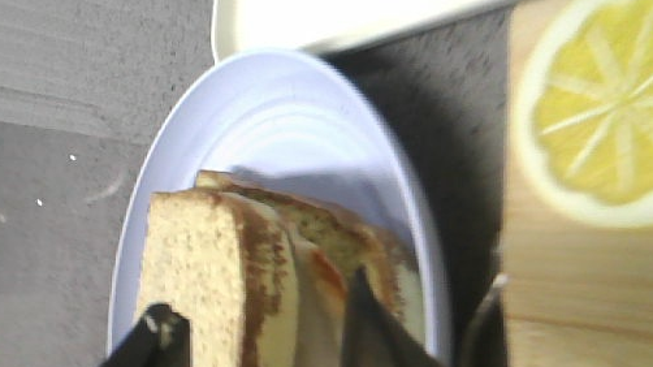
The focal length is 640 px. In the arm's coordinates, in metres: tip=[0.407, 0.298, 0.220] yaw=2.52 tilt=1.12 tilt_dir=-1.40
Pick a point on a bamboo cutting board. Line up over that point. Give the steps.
Bamboo cutting board: pixel (587, 292)
Where the gripper would land: (548, 354)
Gap right in the image ≈ 0.012 m
Gap up in the image ≈ 0.014 m
Image right, in the arm's axes = (cos(yaw), sin(yaw)) = (cos(2.52), sin(2.52)) = (-0.813, 0.582)
Image up, in the arm's axes = (-sin(yaw), cos(yaw)) = (-0.582, -0.813)
Move = gap right · image right + gap up · image up = 0.012 · (-0.813, 0.582) + 0.014 · (-0.582, -0.813) = (-0.018, -0.004) m
New position = tip + move = (0.407, 0.298) + (-0.018, -0.004) = (0.389, 0.294) m
Distance to move = √((-0.018)² + (-0.004)²) = 0.018 m
Lined up already (within 0.02 m)? 0.018 < 0.02, so yes
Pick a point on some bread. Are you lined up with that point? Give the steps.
Bread: pixel (217, 262)
Where the gripper would land: (548, 354)
Gap right in the image ≈ -0.068 m
Gap up in the image ≈ 0.029 m
Image right, in the arm's axes = (cos(yaw), sin(yaw)) = (cos(2.52), sin(2.52)) = (-0.813, 0.582)
Image up, in the arm's axes = (-sin(yaw), cos(yaw)) = (-0.582, -0.813)
Move = gap right · image right + gap up · image up = -0.068 · (-0.813, 0.582) + 0.029 · (-0.582, -0.813) = (0.038, -0.063) m
New position = tip + move = (0.407, 0.298) + (0.038, -0.063) = (0.445, 0.235) m
Distance to move = √(0.038² + (-0.063)²) = 0.074 m
Lined up (within 0.02 m)? 0.074 ≥ 0.02, so no
